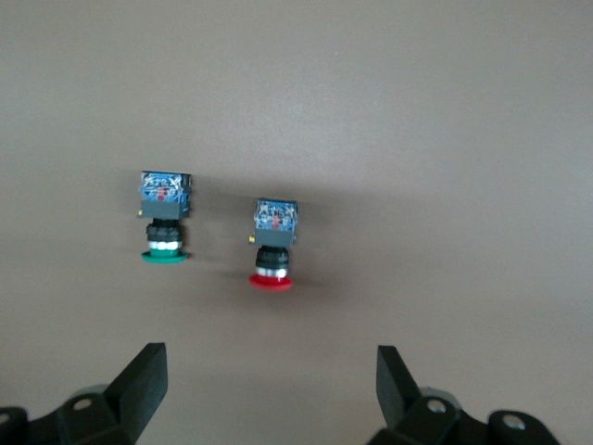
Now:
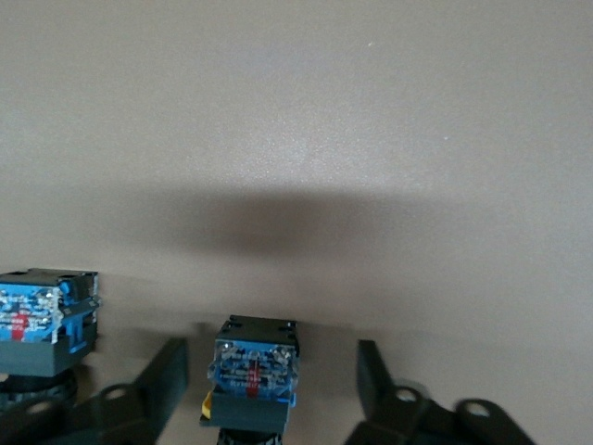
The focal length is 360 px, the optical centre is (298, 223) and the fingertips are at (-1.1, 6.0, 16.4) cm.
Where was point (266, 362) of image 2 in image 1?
[282, 212]
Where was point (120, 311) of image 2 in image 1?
[202, 196]
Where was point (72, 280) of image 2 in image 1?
[183, 175]
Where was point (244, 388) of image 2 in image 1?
[271, 225]
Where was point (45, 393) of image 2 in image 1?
[172, 229]
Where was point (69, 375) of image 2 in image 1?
[178, 227]
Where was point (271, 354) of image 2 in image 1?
[284, 208]
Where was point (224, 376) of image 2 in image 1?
[261, 219]
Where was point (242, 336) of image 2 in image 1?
[270, 199]
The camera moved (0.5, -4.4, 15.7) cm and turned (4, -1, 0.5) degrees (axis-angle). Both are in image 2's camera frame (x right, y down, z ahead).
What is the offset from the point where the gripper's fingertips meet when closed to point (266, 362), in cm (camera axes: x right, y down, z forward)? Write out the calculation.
Match in image 1: (282, 212)
Lens distortion: small
With the camera's turn undone = (282, 212) rotated by (-4, 1, -0.5) degrees = (288, 237)
Parallax in y = 237 - 362 = -125 px
Pixels from centre = 237 - 223 = 14 px
Depth = (focal length * move down - pixels from centre * move ahead) / parallax = (360 * (-4.4) - 14 * 15.7) / (-125) = (-1584 - 219.8) / (-125) = -1803.8 / (-125) = 14.4 cm
Right of the camera = (x - centre x) * depth / focal length = (266 - 298) * 14.4 / 360 = -1.3 cm
Down from the camera = (y - centre y) * depth / focal length = (362 - 223) * 14.4 / 360 = 5.6 cm
From the fingertips = (right, down, depth) - fingertips = (-1.3, 5.6, 14.4) - (-1.1, 6.0, 16.4) = (-0.2, -0.4, -2.0) cm
Between the fingers? yes
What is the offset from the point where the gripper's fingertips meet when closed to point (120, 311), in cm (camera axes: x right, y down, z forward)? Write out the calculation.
Match in image 1: (202, 196)
Lens distortion: small
With the camera's turn undone = (202, 196) rotated by (-4, 1, -0.5) degrees = (209, 222)
Parallax in x = 209 - 120 = 89 px
Pixels from centre = 209 - 298 = -89 px
Depth = (focal length * move right - pixels from centre * move ahead) / parallax = (360 * 0.5 - (-89) * 15.7) / 89 = (180 - (-1397.3)) / 89 = 1577.3 / 89 = 17.7 cm
Right of the camera = (x - centre x) * depth / focal length = (120 - 298) * 17.7 / 360 = -8.8 cm
Down from the camera = (y - centre y) * depth / focal length = (311 - 223) * 17.7 / 360 = 4.3 cm
From the fingertips = (right, down, depth) - fingertips = (-8.8, 4.3, 17.7) - (-1.1, 6.0, 16.4) = (-7.7, -1.7, 1.3) cm
Between the fingers? no
